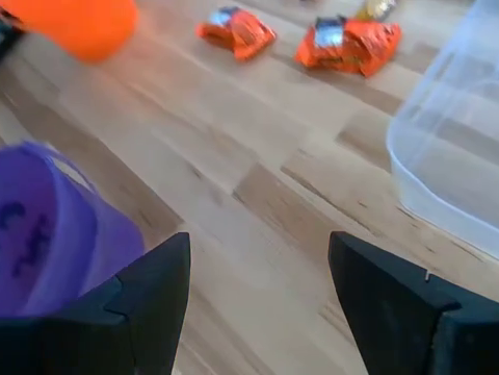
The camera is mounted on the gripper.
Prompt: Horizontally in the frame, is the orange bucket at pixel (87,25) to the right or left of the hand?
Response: Left

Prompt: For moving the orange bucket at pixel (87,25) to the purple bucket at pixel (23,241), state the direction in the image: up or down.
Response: Down

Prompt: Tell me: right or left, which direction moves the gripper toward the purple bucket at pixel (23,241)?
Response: Left

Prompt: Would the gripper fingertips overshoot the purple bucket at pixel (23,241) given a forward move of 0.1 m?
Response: No

